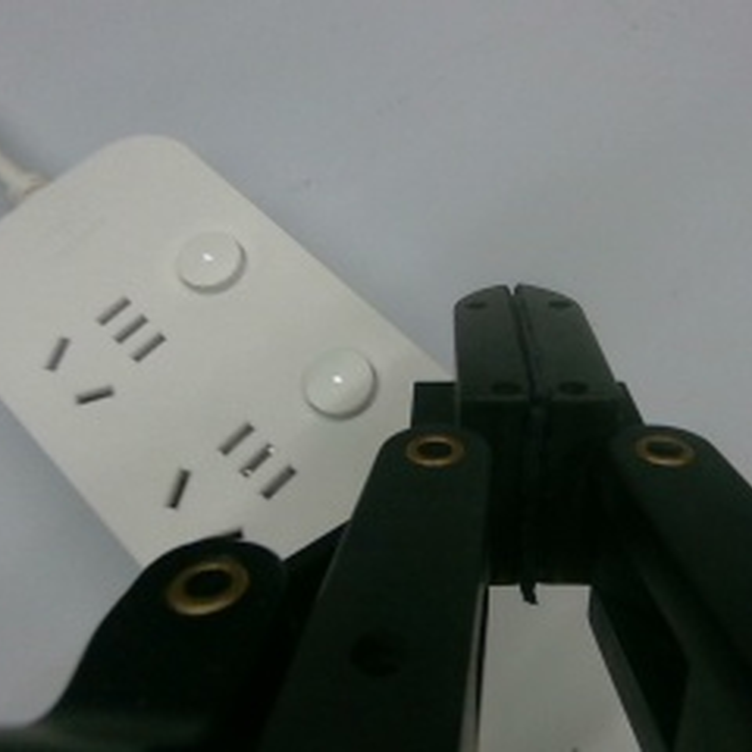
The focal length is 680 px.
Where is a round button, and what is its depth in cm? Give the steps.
Pixel: (339, 374)
Endpoints: (305, 382), (374, 382)
Size in the image = 374 - 305 = 69 px
True size: about 1.4 cm
Depth = focal length * true size / size in the image = 680 * 1.4 / 69 = 13.8 cm
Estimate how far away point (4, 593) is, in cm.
15.5
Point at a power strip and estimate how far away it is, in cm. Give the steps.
Pixel: (202, 374)
Endpoints: (73, 477), (284, 233)
Size in the image = sqrt((284 - 73)^2 + (477 - 233)^2) = 323 px
True size: about 6.7 cm
Depth = focal length * true size / size in the image = 680 * 6.7 / 323 = 14.1 cm
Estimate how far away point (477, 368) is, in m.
0.092
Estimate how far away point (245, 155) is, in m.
0.201
